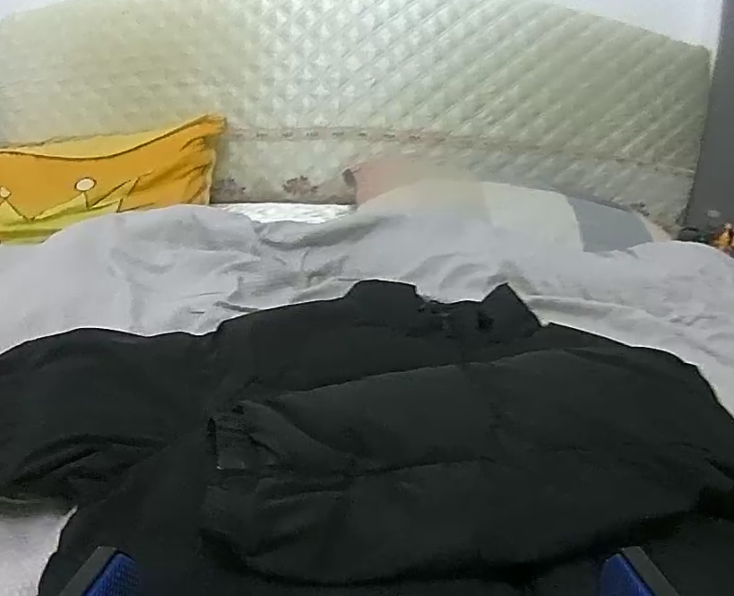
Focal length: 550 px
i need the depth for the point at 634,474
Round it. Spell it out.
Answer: Thirty-two centimetres
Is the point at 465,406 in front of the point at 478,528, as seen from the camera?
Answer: No
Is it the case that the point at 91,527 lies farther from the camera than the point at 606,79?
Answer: No
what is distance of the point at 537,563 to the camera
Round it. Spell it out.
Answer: Twenty-nine centimetres
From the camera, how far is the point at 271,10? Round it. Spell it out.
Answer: One hundred nine centimetres
